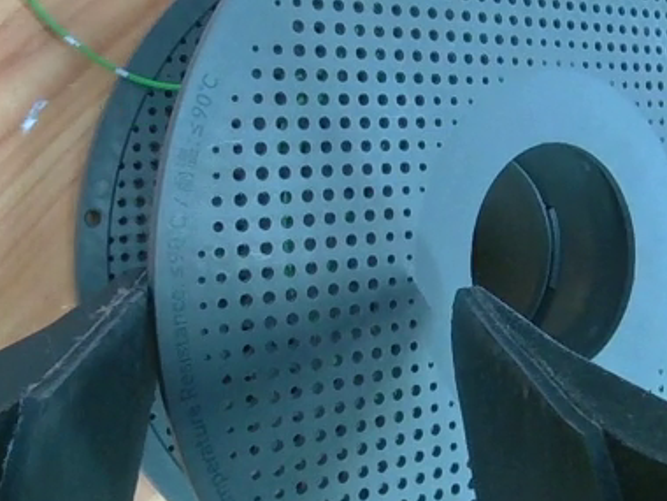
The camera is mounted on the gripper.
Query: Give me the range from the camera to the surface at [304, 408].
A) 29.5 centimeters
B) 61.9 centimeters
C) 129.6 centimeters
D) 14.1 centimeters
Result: D
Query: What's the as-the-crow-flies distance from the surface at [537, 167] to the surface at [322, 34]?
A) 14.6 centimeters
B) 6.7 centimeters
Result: B
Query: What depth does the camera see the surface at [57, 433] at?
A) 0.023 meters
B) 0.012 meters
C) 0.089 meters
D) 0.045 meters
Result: C
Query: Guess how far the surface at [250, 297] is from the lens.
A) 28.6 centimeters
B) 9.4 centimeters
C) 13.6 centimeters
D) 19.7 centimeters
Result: C
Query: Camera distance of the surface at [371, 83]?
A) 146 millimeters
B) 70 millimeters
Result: A
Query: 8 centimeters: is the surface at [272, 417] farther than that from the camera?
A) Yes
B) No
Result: A
